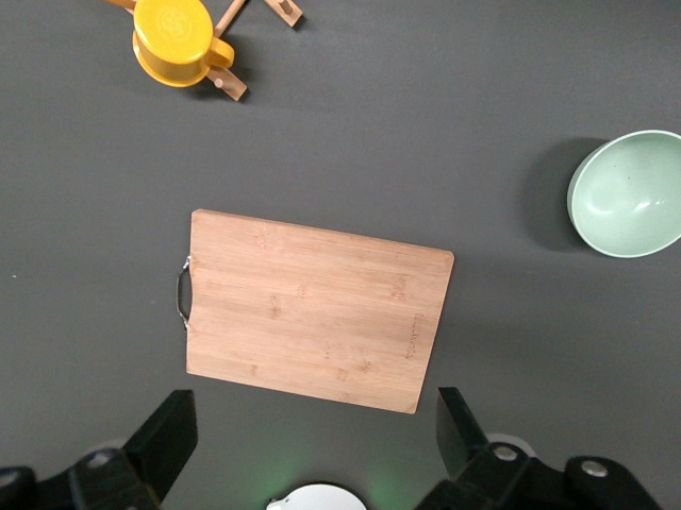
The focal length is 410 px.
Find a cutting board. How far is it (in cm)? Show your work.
Position in the image: (313, 312)
Edges: (193, 291), (435, 333)
Size in the image = sqrt((435 - 193)**2 + (333 - 291)**2) = 246 px
Actual size ~ 32.4 cm
Distance = focal length * actual size / size in the image = 410 * 32.4 / 246 = 54.0 cm
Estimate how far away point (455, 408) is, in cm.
13.2
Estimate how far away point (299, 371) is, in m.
0.570
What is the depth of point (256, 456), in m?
0.629
